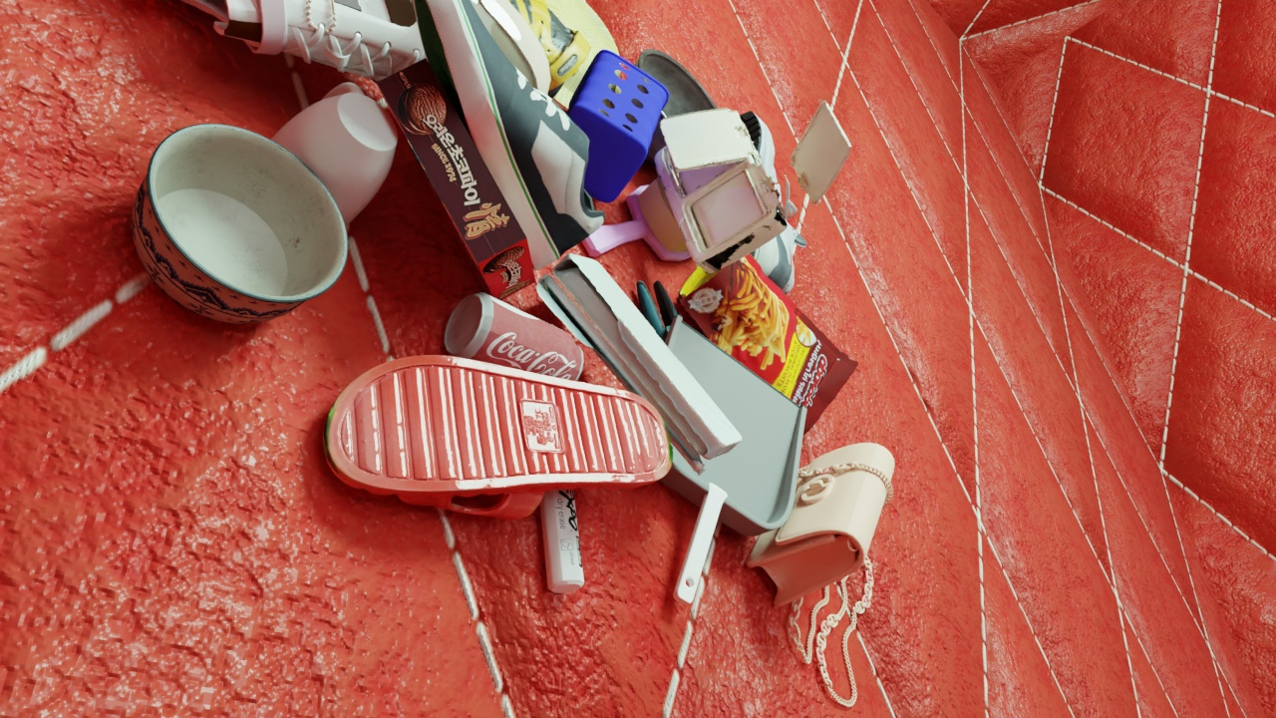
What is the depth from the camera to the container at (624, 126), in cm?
88.1
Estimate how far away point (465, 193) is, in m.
0.634
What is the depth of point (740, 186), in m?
0.809
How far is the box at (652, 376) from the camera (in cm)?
72.2
